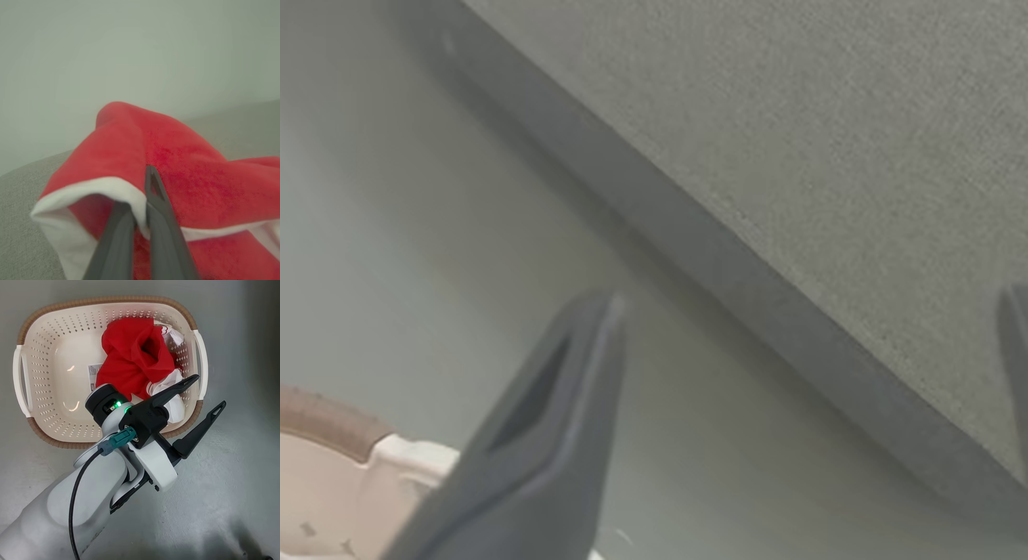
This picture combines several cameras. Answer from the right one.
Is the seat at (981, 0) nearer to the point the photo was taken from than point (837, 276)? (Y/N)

Y

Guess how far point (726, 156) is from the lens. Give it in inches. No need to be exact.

16

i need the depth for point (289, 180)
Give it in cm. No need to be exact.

53

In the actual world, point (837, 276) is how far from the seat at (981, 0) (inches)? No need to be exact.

5

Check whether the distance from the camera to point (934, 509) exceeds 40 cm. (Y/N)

Y

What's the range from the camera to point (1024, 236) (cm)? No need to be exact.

31

